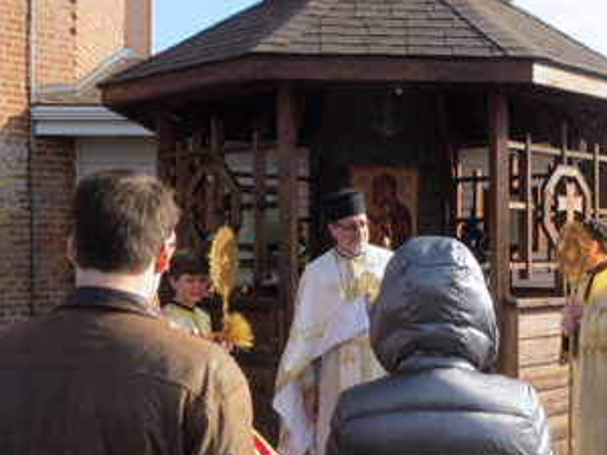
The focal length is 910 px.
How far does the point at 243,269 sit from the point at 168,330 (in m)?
8.01

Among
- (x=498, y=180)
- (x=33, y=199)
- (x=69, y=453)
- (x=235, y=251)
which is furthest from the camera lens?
(x=33, y=199)

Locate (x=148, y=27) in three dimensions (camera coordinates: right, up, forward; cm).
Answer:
(-251, 329, 1551)

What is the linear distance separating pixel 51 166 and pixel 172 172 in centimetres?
282

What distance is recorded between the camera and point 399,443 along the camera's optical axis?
2.16m

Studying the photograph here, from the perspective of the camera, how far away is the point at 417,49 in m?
6.37

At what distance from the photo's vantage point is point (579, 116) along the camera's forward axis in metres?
7.73

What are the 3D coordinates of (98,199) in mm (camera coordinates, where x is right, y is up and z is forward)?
(-441, 60, 2044)

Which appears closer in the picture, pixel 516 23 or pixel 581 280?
pixel 581 280

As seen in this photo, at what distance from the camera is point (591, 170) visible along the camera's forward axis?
27.7 feet

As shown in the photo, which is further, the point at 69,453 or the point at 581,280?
the point at 581,280

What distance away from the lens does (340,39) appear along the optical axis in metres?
6.55

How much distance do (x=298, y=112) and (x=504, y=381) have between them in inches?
194

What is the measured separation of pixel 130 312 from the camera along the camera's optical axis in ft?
6.62

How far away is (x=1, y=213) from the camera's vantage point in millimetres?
10169

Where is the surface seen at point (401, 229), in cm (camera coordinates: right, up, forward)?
(91, -2, 841)

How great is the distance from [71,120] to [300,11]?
4065 mm

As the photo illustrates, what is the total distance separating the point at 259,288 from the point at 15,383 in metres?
5.42

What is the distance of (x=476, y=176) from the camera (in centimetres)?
877

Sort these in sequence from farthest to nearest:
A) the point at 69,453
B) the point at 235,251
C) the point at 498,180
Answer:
the point at 498,180 > the point at 235,251 > the point at 69,453

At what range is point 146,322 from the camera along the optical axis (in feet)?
6.58

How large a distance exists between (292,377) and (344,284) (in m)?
0.64

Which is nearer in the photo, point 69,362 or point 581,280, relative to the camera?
point 69,362
